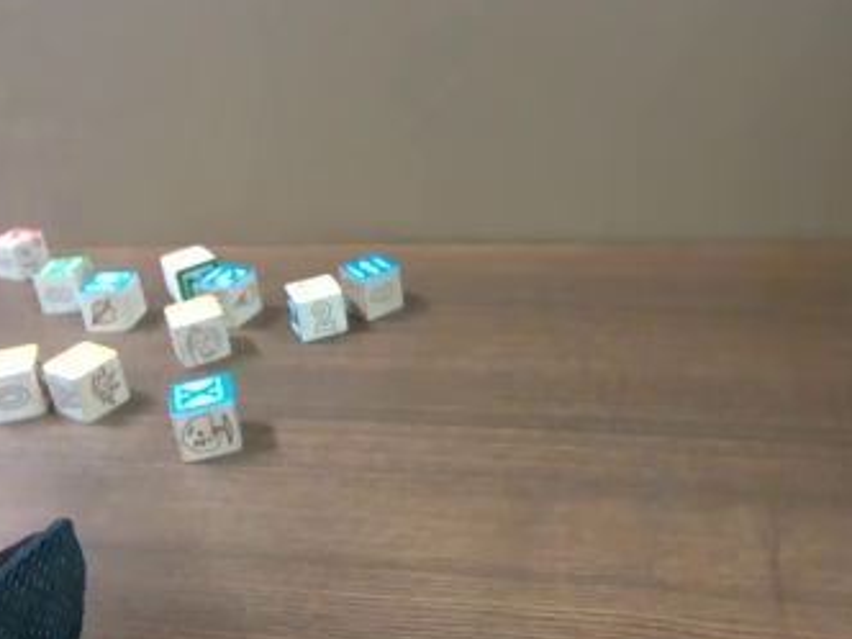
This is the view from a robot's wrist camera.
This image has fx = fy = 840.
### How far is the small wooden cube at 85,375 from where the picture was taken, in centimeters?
Maybe 44.7 cm.

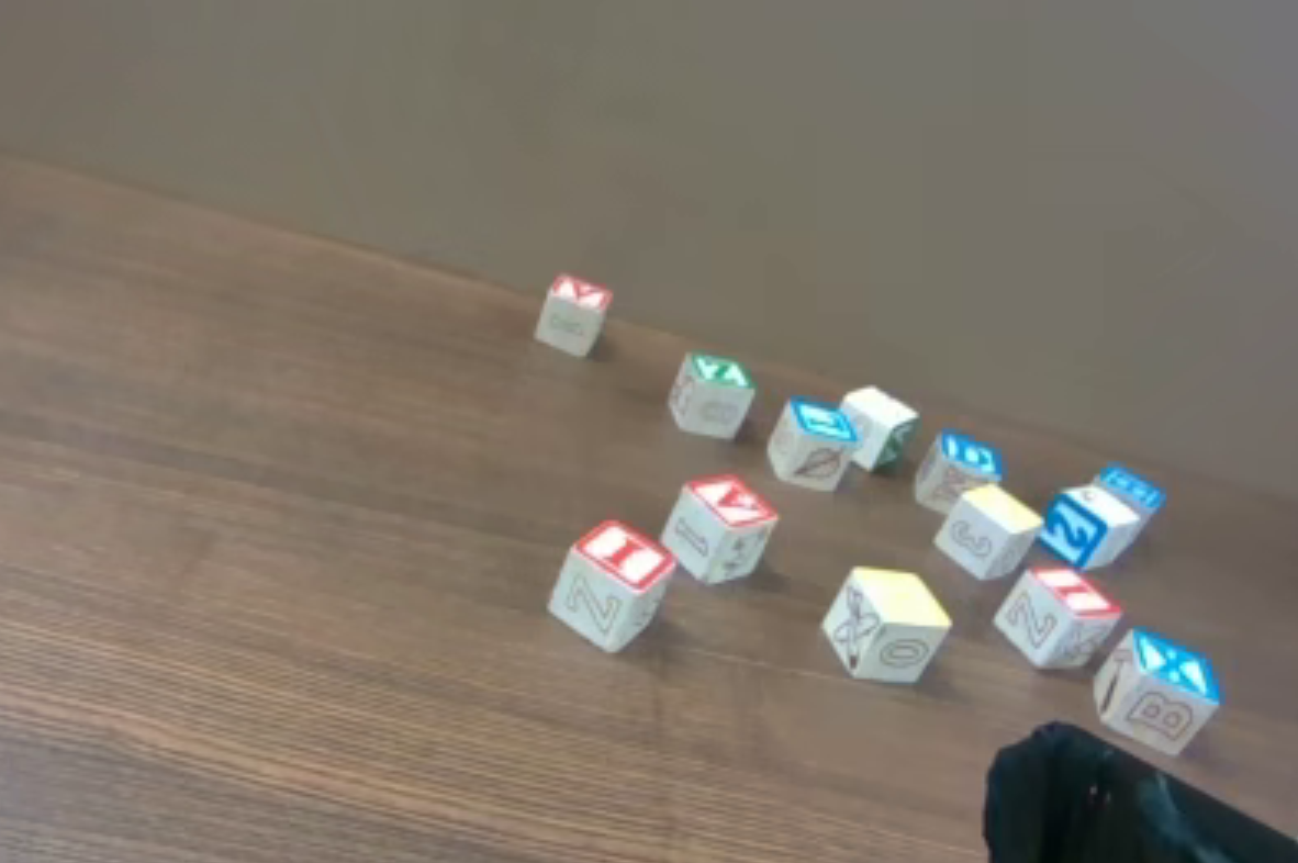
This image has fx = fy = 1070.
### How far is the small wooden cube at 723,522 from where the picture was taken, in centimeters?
Maybe 41.8 cm.

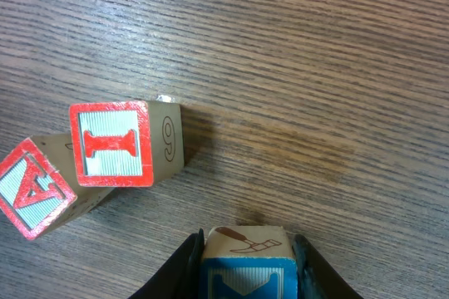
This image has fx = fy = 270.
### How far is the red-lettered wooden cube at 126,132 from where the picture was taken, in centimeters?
Maybe 9.2 cm.

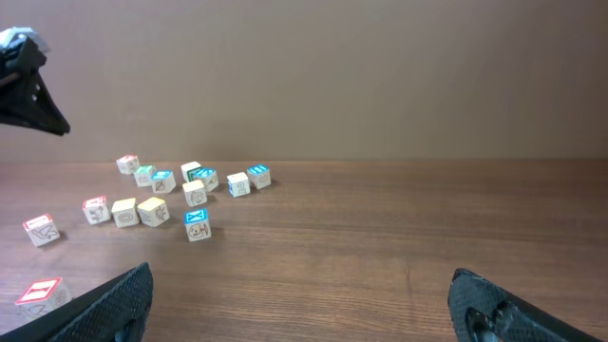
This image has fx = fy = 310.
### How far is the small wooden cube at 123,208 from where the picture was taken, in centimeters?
Maybe 44.9 cm.

